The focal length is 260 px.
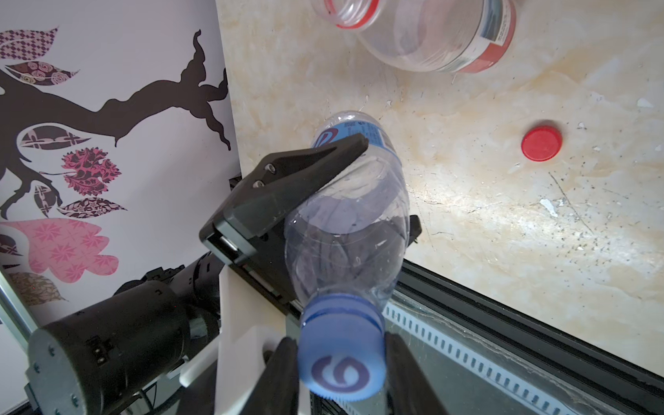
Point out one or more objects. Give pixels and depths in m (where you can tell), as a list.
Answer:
- blue cap [342, 364]: 0.085 m
- squat bluish bottle [347, 217]

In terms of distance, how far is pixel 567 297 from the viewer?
11.12 inches

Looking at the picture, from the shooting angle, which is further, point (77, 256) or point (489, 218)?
point (77, 256)

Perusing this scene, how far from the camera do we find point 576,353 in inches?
11.70

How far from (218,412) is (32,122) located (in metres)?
0.592

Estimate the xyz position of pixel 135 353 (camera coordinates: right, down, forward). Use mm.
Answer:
(-113, 78, 158)

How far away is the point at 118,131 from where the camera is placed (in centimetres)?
52.1

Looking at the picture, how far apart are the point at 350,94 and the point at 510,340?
0.383 meters

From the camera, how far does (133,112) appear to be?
0.531 m

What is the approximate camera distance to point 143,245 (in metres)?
0.612

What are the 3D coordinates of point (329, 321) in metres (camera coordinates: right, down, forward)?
(-0.001, 0.035, 0.089)

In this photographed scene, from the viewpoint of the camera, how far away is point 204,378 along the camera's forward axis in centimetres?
11.2

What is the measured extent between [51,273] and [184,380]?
23.50 inches

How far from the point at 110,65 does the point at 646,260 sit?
787 millimetres

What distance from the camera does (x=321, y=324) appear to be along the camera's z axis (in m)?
0.089

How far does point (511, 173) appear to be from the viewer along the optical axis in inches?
11.02

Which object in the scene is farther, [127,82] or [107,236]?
[107,236]

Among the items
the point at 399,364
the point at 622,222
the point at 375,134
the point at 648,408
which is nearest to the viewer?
the point at 399,364
